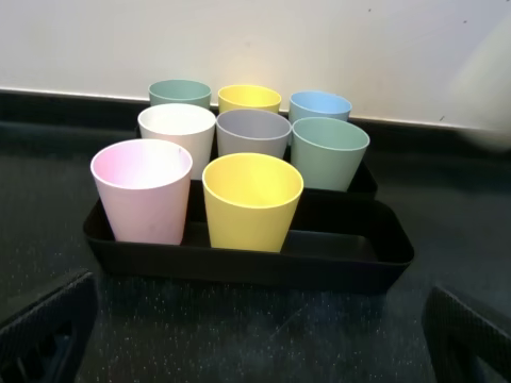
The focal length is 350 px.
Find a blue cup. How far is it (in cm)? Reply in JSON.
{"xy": [312, 100], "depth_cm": 42.6}
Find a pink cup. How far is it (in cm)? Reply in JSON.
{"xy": [139, 168], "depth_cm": 29.5}
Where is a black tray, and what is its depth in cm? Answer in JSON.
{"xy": [348, 250], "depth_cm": 33.0}
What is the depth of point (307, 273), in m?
0.270
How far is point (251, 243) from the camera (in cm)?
25.6
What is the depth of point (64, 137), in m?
0.465
